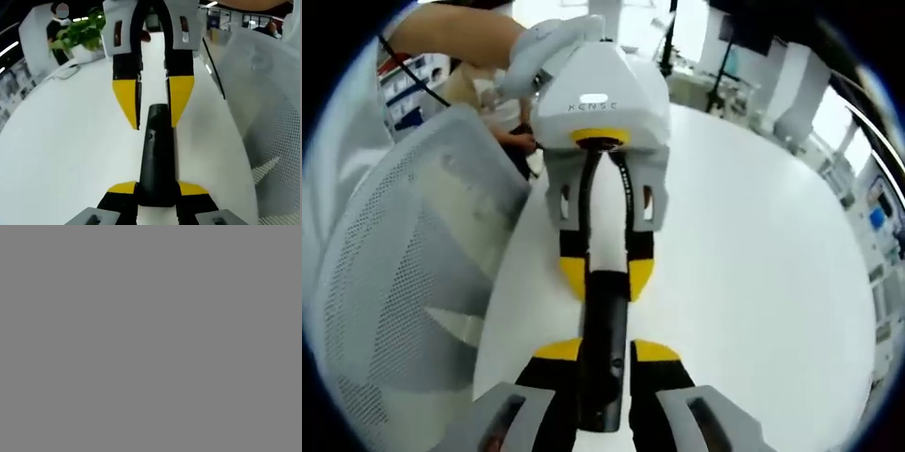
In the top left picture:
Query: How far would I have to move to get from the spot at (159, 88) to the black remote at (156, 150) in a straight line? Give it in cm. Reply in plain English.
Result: It comes to 15.8 centimetres.
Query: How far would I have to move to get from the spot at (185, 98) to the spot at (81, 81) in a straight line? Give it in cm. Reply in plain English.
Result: It comes to 41.8 centimetres.
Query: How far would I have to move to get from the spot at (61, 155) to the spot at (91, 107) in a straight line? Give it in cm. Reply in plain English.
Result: It comes to 12.4 centimetres.
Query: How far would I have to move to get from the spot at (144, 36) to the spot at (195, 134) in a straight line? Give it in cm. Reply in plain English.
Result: It comes to 14.4 centimetres.
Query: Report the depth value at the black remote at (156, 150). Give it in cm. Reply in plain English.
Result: That's 14.2 centimetres.
